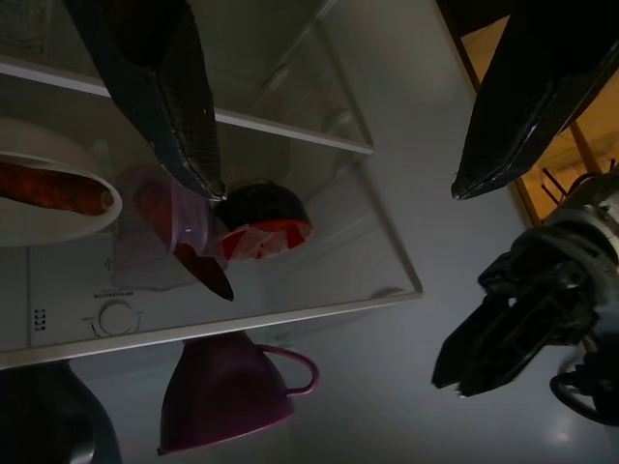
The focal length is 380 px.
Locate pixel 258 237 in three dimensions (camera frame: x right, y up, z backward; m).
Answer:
(-0.063, 0.000, -0.477)

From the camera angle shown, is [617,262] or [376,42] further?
[376,42]

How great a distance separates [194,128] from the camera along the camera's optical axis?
8.2 cm

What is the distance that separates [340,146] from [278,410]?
269 millimetres

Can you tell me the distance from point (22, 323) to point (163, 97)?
0.481 meters

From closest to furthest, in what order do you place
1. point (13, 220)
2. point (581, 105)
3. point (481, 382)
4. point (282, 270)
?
point (581, 105) < point (481, 382) < point (13, 220) < point (282, 270)

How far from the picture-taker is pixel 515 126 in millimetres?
77

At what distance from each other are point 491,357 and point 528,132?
0.569ft

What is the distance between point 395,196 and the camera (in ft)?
1.386

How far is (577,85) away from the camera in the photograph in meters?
0.065

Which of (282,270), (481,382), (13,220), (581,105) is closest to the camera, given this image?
(581,105)

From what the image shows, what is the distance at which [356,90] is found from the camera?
0.462 m

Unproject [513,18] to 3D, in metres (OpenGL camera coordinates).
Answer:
(0.041, 0.044, -0.076)

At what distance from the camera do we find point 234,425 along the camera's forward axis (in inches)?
10.55

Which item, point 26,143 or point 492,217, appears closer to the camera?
point 26,143

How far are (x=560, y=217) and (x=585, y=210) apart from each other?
0.049ft

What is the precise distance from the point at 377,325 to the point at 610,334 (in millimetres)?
245

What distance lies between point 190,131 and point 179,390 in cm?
25.8

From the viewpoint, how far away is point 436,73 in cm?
38.5

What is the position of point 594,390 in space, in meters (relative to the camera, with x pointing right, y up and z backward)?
(0.175, -0.094, -0.232)

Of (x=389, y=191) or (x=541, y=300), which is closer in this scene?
(x=541, y=300)

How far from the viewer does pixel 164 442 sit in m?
0.272

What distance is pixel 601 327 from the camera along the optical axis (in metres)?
0.219
